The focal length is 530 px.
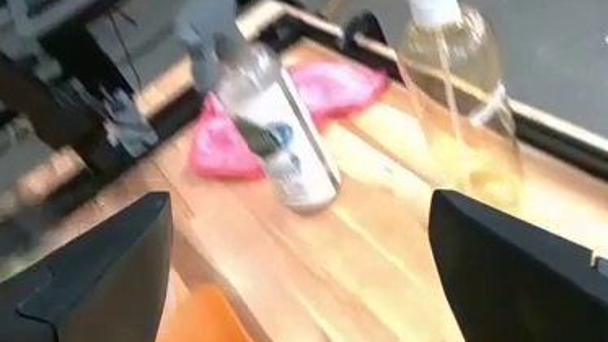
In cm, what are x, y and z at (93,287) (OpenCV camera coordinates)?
(-2.7, 1.5, 6.7)

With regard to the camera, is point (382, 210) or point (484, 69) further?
point (382, 210)

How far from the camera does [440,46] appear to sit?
0.395 m

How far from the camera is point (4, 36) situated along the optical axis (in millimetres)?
1033

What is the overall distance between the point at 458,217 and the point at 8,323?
73mm

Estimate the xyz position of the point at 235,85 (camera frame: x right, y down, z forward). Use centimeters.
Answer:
(-6.3, -7.9, 48.3)

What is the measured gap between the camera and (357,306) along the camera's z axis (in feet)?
1.701

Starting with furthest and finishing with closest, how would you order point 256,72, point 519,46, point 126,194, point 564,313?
point 519,46 → point 126,194 → point 256,72 → point 564,313

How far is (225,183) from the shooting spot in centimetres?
70.2

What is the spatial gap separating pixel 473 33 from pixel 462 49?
14 mm

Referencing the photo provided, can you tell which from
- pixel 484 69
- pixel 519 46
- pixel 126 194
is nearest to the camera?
pixel 484 69

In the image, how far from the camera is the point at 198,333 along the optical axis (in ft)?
1.722

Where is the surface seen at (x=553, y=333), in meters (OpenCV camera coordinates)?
(0.033, 0.021, 0.075)

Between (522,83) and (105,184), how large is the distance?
61.40 inches

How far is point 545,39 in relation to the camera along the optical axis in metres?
1.994

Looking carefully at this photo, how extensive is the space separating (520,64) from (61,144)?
172.1 cm

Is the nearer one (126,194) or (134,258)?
(134,258)

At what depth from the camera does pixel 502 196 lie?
0.514 meters

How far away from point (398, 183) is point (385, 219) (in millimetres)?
47

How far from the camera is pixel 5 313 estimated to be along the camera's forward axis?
5.9 cm

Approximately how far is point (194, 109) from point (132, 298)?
771 mm

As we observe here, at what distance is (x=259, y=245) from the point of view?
2.007ft
